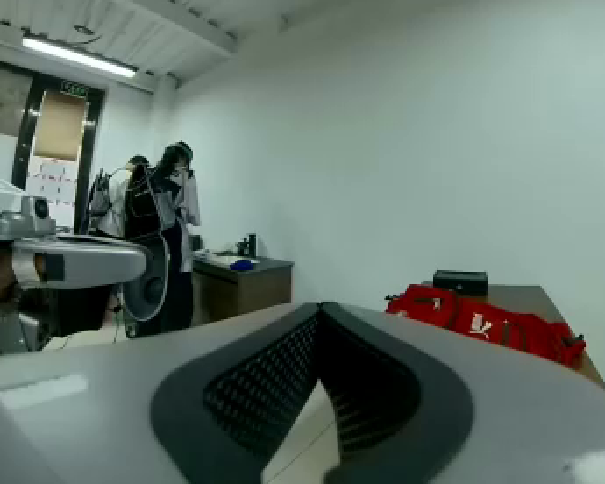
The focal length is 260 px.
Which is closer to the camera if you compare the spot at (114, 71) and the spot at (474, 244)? The spot at (474, 244).
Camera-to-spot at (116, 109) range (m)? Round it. 3.0 metres.
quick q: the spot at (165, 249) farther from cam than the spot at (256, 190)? No.
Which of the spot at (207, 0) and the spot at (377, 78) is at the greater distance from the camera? The spot at (207, 0).
